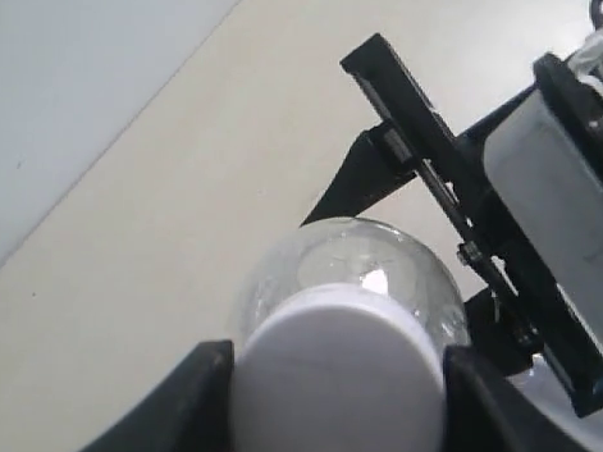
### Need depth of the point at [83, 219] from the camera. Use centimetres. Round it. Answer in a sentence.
The point at [83, 219] sits about 40 cm away.

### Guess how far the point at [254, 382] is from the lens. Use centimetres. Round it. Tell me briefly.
Depth: 10 cm.

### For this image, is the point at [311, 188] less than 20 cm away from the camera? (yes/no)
No

